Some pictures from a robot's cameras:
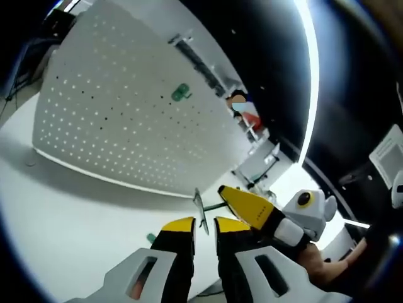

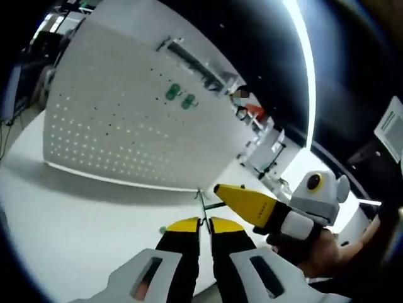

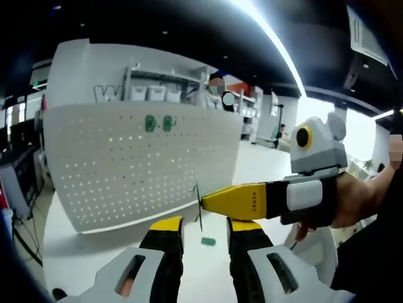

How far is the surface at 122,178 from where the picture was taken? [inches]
12.0
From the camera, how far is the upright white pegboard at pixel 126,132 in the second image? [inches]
11.4
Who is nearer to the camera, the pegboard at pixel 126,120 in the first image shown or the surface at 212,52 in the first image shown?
pegboard at pixel 126,120 in the first image shown
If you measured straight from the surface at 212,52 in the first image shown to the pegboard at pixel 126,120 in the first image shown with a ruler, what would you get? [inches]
121.0
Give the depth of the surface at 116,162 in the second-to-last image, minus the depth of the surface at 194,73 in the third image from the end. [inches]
2.6
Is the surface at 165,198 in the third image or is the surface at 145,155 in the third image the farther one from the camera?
surface at 165,198 in the third image
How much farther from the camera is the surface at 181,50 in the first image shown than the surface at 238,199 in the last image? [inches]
74.0
